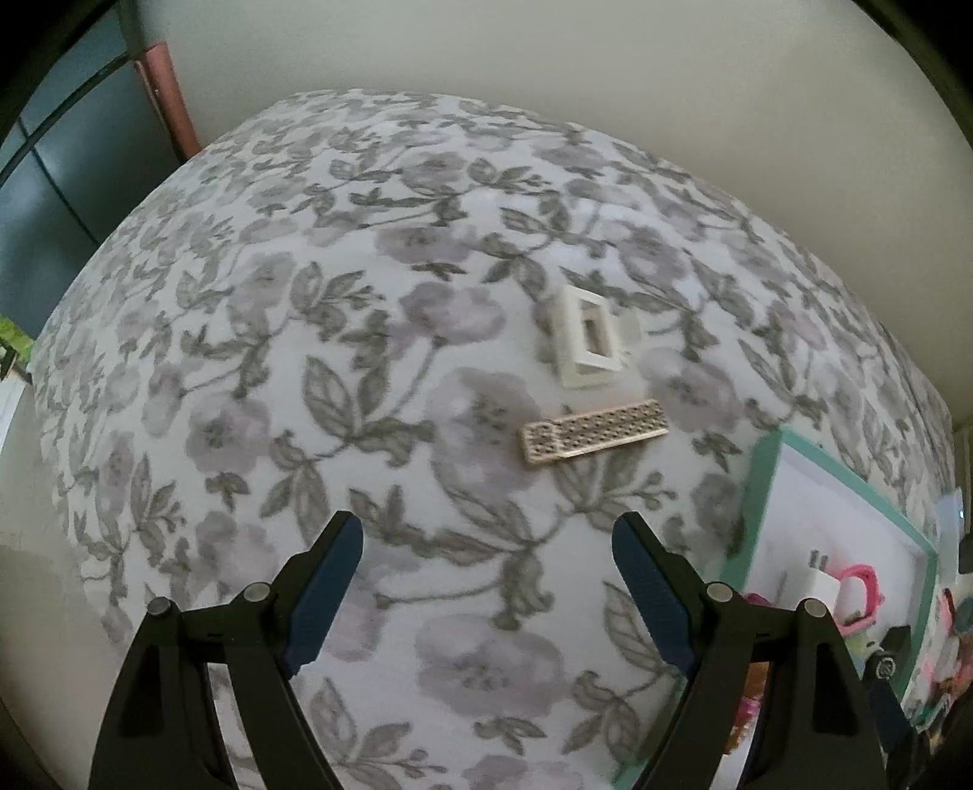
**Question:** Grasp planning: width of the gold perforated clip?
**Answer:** 0.8 inches

